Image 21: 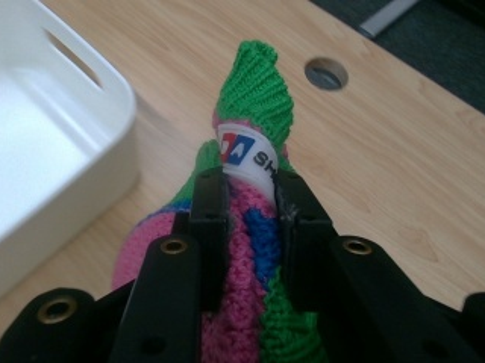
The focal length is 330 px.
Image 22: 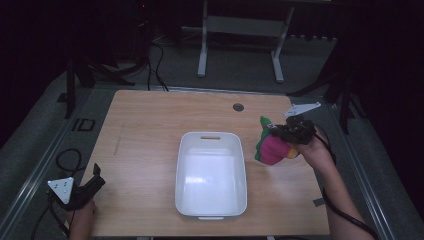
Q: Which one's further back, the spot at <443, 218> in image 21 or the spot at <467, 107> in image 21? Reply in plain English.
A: The spot at <467, 107> in image 21 is more distant.
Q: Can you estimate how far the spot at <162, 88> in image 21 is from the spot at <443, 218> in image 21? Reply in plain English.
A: They're about 29.7 cm apart.
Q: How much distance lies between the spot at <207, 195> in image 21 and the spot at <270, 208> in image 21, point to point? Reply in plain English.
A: Around 2.0 cm.
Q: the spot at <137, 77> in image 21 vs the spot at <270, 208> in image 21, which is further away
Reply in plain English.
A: I'd go with the spot at <137, 77> in image 21.
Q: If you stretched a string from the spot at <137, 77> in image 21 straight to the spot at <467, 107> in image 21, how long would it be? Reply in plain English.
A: Roughly 36.4 cm in a straight line.
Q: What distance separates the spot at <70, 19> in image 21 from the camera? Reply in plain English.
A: It's about 35.1 cm away.
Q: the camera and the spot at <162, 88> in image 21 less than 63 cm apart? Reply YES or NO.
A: YES
